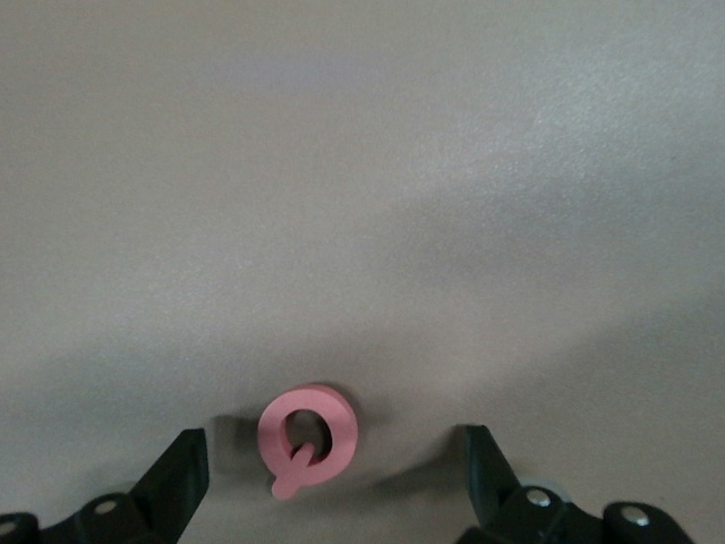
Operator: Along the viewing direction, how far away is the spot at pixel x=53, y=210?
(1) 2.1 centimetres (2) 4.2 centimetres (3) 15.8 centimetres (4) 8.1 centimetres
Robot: (3)
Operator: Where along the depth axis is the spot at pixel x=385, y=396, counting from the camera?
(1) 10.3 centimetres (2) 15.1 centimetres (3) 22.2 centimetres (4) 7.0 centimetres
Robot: (2)
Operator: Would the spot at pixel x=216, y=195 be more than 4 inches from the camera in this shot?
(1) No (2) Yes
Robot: (2)
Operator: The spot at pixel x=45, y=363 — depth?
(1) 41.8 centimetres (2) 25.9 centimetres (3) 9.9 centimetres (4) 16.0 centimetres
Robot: (4)
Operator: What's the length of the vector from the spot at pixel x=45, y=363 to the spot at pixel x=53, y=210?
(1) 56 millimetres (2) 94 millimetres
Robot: (1)
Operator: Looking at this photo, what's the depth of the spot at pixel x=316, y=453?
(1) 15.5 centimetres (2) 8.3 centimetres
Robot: (1)
